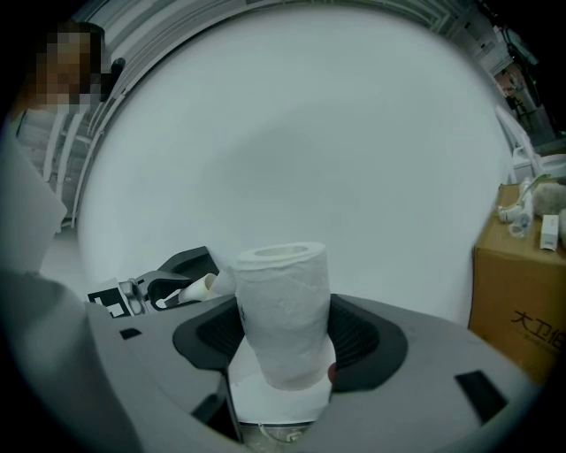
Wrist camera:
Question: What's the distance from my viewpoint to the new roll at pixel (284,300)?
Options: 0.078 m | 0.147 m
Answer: 0.078 m

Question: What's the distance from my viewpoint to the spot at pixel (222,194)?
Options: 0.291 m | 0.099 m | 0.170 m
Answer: 0.291 m

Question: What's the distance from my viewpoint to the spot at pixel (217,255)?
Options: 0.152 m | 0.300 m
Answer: 0.300 m

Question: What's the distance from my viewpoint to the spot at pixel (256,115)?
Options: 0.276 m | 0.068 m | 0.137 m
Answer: 0.276 m

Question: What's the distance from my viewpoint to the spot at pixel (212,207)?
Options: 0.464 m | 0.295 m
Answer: 0.295 m

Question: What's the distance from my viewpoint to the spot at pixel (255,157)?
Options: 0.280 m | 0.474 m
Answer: 0.280 m

